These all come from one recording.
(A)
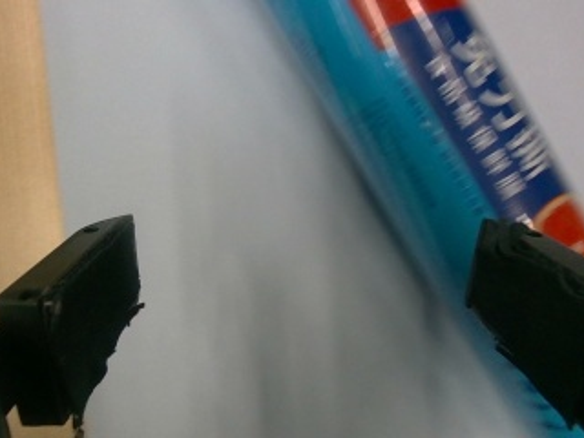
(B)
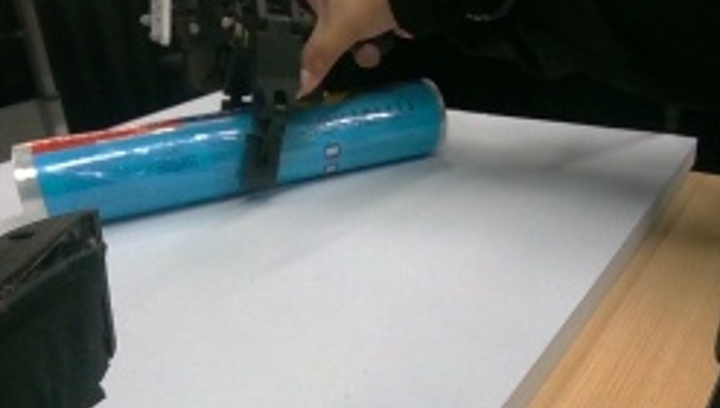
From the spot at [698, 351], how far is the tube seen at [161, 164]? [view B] About 326 mm
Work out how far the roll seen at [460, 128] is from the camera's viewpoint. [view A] About 130 mm
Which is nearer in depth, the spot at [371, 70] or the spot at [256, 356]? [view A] The spot at [371, 70]
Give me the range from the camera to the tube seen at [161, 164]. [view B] About 413 mm
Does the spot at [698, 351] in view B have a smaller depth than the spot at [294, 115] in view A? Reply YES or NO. NO
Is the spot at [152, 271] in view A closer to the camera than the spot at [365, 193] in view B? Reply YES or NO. YES
